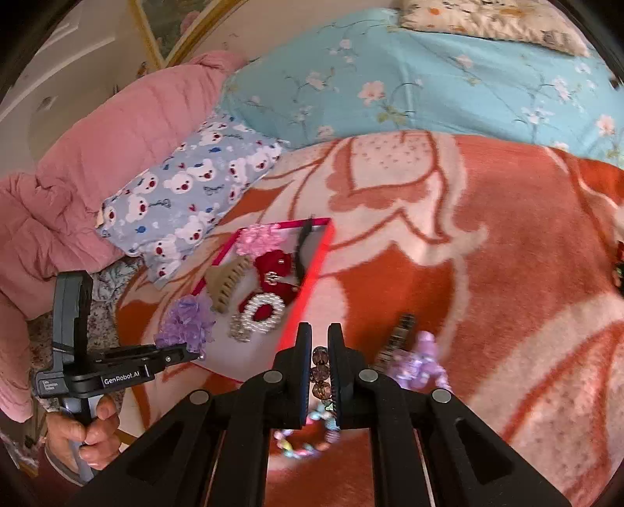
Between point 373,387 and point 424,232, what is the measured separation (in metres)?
0.33

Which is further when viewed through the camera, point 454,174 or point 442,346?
point 454,174

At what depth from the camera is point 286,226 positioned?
0.44m

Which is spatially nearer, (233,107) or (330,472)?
(330,472)

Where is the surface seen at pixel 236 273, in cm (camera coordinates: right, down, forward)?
(-13.4, 1.0, 38.2)

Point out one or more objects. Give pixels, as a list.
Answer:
- pastel bead bracelet (304,440)

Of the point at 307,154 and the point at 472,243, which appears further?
the point at 307,154

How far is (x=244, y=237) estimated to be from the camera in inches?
16.76

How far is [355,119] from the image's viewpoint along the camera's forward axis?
1.630 ft

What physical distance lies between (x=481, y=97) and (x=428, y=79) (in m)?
0.12

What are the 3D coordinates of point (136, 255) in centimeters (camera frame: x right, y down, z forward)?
(-47.1, -3.3, 49.9)

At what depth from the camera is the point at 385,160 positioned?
46.6 cm

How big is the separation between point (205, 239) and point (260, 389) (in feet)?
1.91

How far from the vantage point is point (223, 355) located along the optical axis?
29.2 centimetres

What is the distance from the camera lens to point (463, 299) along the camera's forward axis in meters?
0.24

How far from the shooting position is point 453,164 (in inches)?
14.73

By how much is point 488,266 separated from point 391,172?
0.28 m

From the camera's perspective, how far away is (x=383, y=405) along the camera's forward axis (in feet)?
0.20
